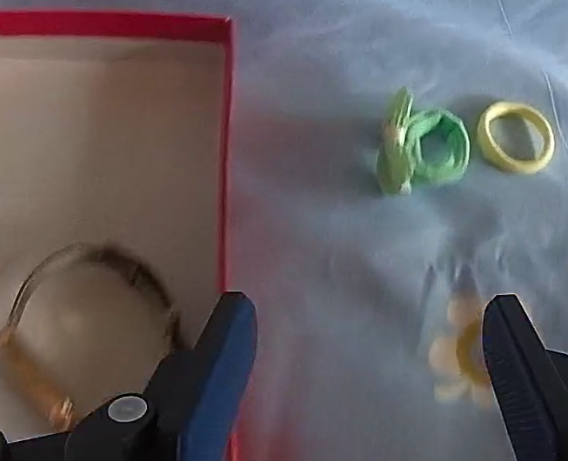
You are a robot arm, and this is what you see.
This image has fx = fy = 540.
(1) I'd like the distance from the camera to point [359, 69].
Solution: About 23.4 centimetres.
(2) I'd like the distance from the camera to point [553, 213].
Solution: About 21.1 centimetres.
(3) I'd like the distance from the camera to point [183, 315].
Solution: About 17.8 centimetres.
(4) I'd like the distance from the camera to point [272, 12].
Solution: About 24.0 centimetres.
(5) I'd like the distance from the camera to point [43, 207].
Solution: About 19.1 centimetres.
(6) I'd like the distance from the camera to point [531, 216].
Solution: About 21.0 centimetres.
